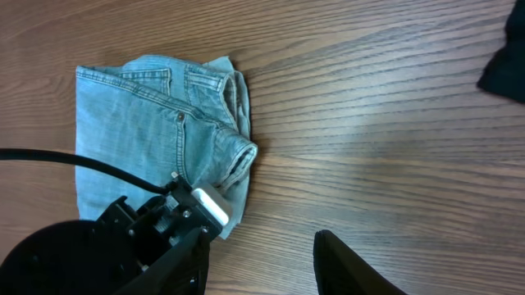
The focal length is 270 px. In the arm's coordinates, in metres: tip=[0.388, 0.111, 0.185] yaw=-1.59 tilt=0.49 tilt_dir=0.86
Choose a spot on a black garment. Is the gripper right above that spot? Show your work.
Black garment: pixel (502, 81)
Spot straight below the gripper: (333, 160)
Offset right in the picture ≈ 0.128 m
Offset up in the picture ≈ 0.073 m
Picture right, in the arm's axes = (cos(yaw), sin(yaw)) = (cos(-1.59), sin(-1.59)) = (-0.019, -1.000)
Picture up, in the arm's axes = (-sin(yaw), cos(yaw)) = (1.000, -0.019)
Move = offset right * picture right + offset up * picture up = 0.128 * (-0.019, -1.000) + 0.073 * (1.000, -0.019) = (0.071, -0.129) m
New position = tip + move = (0.388, 0.111) + (0.071, -0.129) = (0.459, -0.018) m
Length of the move = sqrt(0.071^2 + (-0.129)^2) = 0.147 m
Lined up (within 0.02 m)? 0.147 >= 0.02, so no
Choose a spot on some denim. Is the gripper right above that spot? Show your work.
Denim: pixel (162, 106)
Spot straight below the gripper: (333, 160)
Offset right in the picture ≈ -0.206 m
Offset up in the picture ≈ 0.055 m
Picture right, in the arm's axes = (cos(yaw), sin(yaw)) = (cos(-1.59), sin(-1.59)) = (-0.019, -1.000)
Picture up, in the arm's axes = (-sin(yaw), cos(yaw)) = (1.000, -0.019)
Move = offset right * picture right + offset up * picture up = -0.206 * (-0.019, -1.000) + 0.055 * (1.000, -0.019) = (0.059, 0.205) m
New position = tip + move = (0.388, 0.111) + (0.059, 0.205) = (0.447, 0.316) m
Length of the move = sqrt(0.059^2 + 0.205^2) = 0.213 m
Lined up (within 0.02 m)? 0.213 >= 0.02, so no
